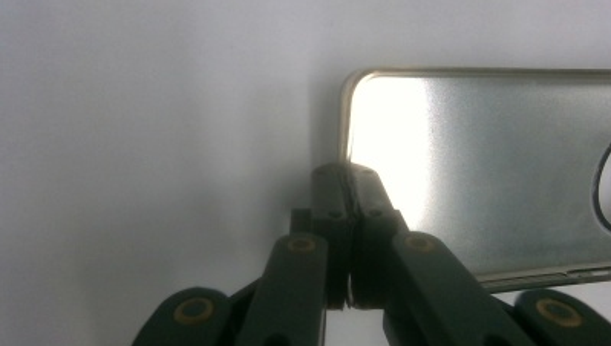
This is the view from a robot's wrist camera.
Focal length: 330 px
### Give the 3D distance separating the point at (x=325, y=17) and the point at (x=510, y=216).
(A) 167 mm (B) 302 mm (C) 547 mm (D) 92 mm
D

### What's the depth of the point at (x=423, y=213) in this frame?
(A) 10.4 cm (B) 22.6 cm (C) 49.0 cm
A

